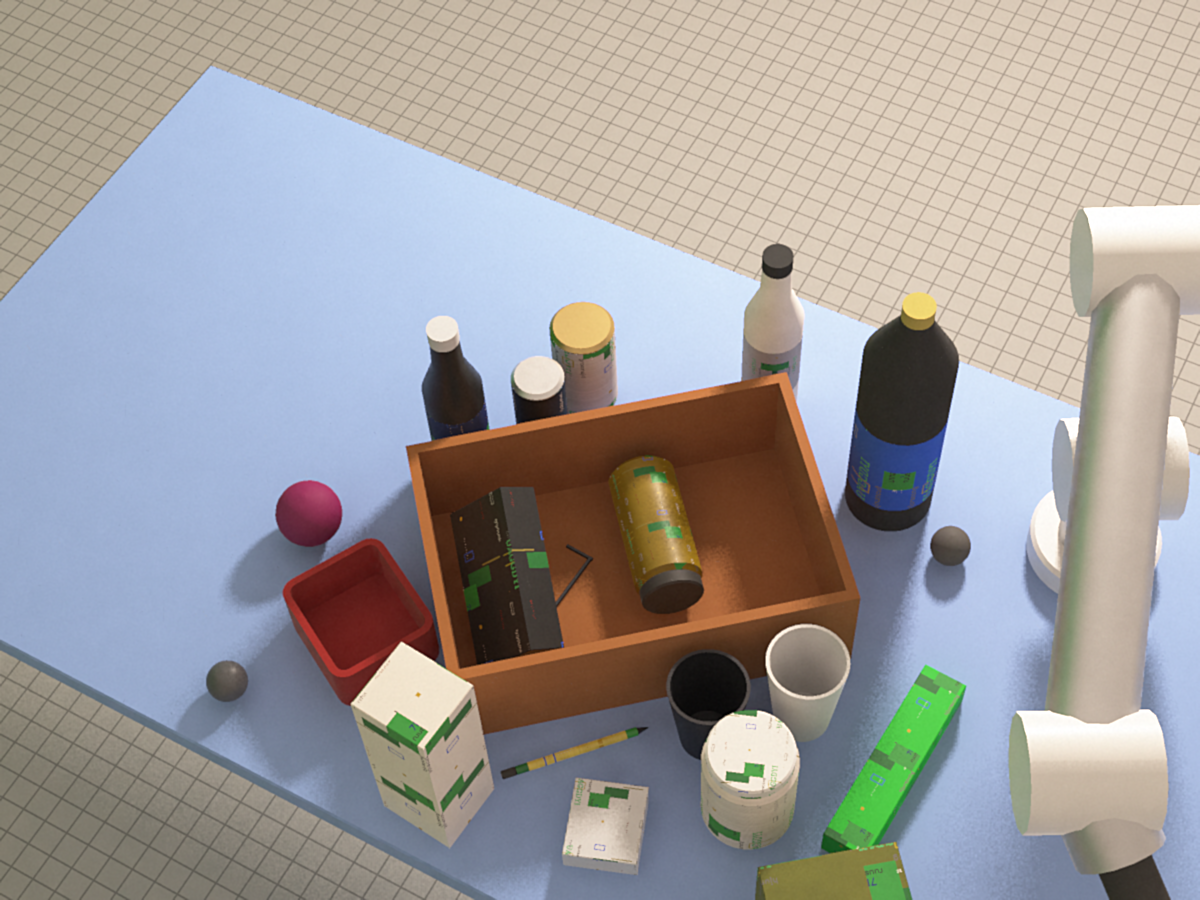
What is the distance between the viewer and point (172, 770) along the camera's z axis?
8.528 ft

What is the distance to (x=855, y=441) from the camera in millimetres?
1829

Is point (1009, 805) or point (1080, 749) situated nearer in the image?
point (1080, 749)

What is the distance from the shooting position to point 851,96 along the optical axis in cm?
324.5

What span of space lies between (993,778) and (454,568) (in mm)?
559

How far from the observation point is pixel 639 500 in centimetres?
185.7

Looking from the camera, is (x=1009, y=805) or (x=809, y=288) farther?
(x=809, y=288)

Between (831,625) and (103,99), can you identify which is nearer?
(831,625)

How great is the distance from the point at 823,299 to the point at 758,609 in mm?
1352

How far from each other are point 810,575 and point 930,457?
17.2cm

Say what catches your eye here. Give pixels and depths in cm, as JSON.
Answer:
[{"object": "bin", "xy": [358, 615], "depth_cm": 187.2}, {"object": "cup", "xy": [806, 673], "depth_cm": 178.2}]

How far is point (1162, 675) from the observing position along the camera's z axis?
1807 mm

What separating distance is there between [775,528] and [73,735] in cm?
120.1

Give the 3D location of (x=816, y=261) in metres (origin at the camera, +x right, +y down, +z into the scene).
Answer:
(0.347, -0.302, 3.049)

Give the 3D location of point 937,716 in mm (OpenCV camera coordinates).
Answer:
(311, 246, 1754)

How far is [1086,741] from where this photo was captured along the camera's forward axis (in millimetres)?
1468

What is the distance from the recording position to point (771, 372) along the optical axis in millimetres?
1917

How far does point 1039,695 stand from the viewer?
180.1 cm
